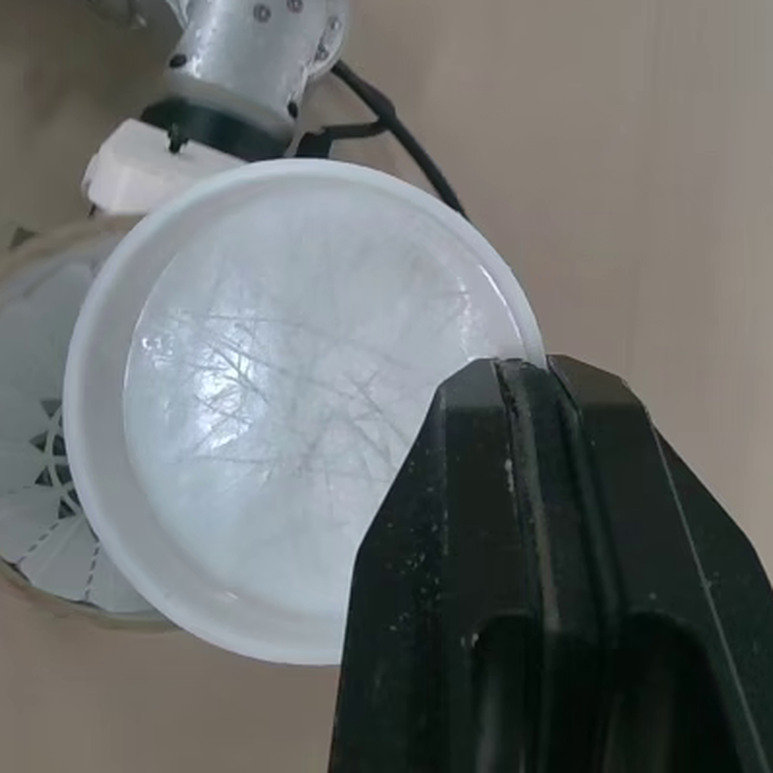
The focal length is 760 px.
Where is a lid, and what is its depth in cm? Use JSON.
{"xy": [291, 415], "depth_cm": 10.8}
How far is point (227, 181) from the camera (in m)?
0.101
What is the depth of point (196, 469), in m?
0.105
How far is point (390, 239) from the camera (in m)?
0.106
